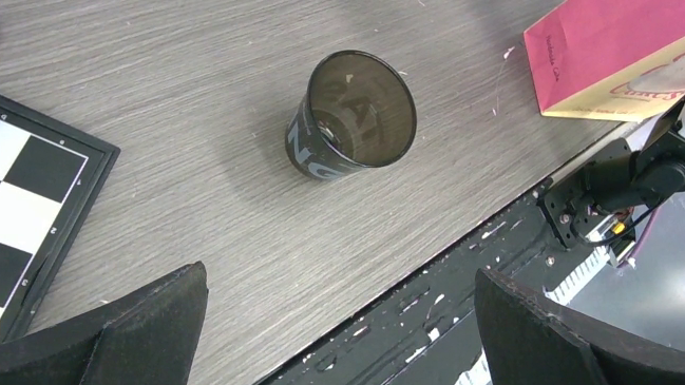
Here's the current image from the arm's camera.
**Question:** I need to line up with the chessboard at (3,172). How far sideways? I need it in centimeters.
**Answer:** left: 21.2cm

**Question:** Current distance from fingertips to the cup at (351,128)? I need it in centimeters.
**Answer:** about 26.3cm

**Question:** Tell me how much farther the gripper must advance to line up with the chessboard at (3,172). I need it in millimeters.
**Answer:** about 122mm

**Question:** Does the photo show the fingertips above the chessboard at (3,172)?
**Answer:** no

